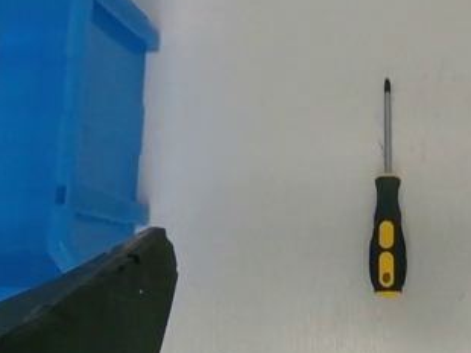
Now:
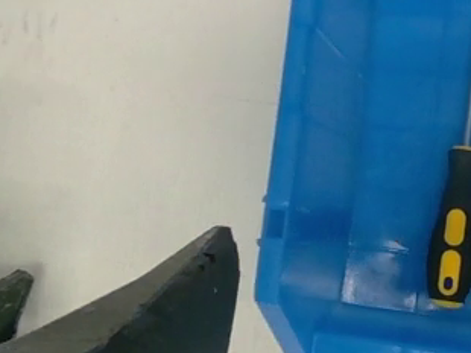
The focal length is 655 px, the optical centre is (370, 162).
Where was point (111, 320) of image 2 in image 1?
on the gripper
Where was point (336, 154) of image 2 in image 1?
out of view
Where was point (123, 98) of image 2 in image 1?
out of view
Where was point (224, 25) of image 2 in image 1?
out of view
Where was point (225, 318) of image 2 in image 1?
on the gripper
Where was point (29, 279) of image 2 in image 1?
out of view
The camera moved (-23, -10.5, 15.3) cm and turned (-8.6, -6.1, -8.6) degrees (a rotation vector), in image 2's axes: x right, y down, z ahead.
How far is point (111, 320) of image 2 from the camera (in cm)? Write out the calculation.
In image 1: it moves with the camera, so can't triangulate
Depth ≈ 8.9 cm
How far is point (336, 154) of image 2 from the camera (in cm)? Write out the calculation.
In image 1: out of view, so can't triangulate
Depth ≈ 32.1 cm
